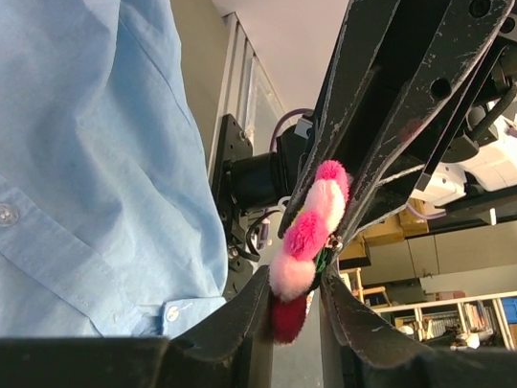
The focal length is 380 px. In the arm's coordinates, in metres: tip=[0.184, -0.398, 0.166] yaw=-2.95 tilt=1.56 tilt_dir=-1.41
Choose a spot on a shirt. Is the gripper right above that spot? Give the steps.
Shirt: pixel (104, 245)
Spot straight below the gripper: (61, 321)
Gap right in the picture ≈ 0.001 m
Gap up in the picture ≈ 0.045 m
Picture right, in the arm's axes = (cos(yaw), sin(yaw)) = (cos(-2.95), sin(-2.95)) = (-0.982, -0.190)
Picture up, in the arm's axes = (-sin(yaw), cos(yaw)) = (0.190, -0.982)
Move = gap right × picture right + gap up × picture up = 0.001 × (-0.982, -0.190) + 0.045 × (0.190, -0.982) = (0.008, -0.044) m
Target = tip + move = (0.184, -0.398) + (0.008, -0.044) = (0.192, -0.442) m
Distance to move = √(0.008² + (-0.044)²) = 0.045 m
Lined up (within 0.02 m)? 0.045 ≥ 0.02, so no
